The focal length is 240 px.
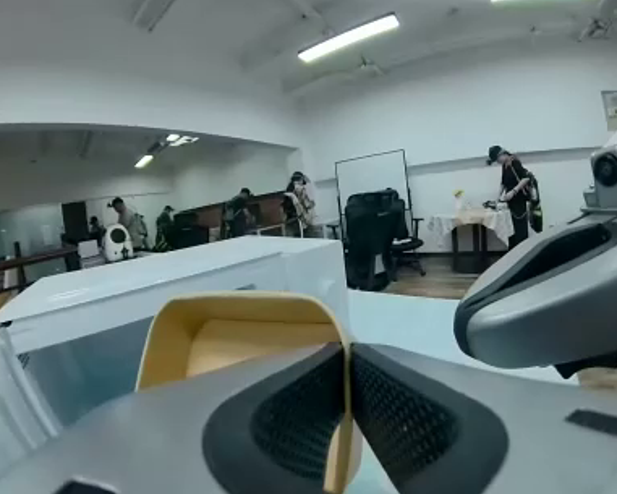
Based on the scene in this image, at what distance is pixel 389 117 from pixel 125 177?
4.826 meters

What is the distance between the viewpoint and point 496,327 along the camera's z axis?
0.066m

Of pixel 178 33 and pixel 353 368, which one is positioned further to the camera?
pixel 178 33

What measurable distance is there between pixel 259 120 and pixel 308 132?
1.013 meters

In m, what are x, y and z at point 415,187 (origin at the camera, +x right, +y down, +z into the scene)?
(1.574, -0.884, 3.319)

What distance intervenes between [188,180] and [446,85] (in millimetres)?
5062

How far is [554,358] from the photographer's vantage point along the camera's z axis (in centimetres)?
5.5

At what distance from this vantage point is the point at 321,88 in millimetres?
3703

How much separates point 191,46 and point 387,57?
268.5cm

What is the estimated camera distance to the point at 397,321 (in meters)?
0.584

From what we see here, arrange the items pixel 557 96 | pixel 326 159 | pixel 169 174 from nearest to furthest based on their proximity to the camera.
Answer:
1. pixel 557 96
2. pixel 326 159
3. pixel 169 174

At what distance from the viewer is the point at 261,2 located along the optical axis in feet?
6.565

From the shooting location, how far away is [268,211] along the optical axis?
156.56 inches

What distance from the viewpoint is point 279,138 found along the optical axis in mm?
3793

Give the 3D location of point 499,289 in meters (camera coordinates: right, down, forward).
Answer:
(0.075, 0.019, 0.080)

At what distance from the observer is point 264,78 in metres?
3.442

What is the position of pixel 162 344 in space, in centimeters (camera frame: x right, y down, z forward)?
(-11.4, 7.6, 17.7)

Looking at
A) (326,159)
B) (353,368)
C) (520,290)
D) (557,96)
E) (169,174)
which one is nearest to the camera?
(520,290)

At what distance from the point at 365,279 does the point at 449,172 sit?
2.234 metres

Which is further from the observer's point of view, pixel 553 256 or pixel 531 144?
pixel 531 144

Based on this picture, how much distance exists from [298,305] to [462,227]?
11.229 ft

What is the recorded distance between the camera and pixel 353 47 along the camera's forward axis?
2.780 meters
